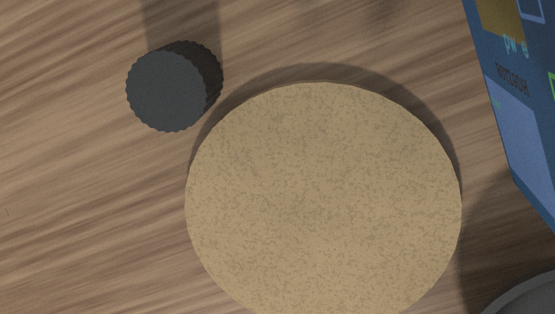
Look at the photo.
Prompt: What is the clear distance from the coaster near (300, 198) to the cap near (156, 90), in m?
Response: 0.005 metres

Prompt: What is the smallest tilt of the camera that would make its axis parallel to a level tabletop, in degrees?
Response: 69 degrees

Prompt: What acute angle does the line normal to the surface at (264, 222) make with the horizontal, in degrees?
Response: 90 degrees

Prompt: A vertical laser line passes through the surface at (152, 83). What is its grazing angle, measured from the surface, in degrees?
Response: 90 degrees

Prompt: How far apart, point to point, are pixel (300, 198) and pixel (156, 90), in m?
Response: 0.054 metres

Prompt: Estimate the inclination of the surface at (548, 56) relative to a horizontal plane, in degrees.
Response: 90 degrees

